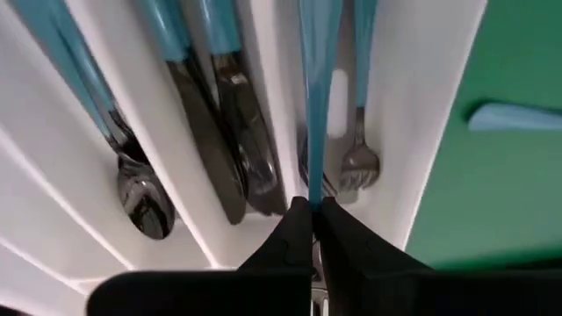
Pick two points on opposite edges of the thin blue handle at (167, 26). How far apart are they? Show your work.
True span ≈ 1.2 cm
Opposite edges: (155, 33), (180, 21)
Apparent span = √((180 - 155)² + (33 - 21)²) = 28 px
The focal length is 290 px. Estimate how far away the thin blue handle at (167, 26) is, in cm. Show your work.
Distance = focal length · true span / apparent span = 290 · 1.2 / 28 = 12.4 cm
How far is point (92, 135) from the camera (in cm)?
15.8
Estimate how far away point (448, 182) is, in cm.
20.4
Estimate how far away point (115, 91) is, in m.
0.115
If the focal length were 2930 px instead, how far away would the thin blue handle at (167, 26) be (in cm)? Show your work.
Distance = focal length · true span / apparent span = 2930 · 1.2 / 28 = 125.6 cm
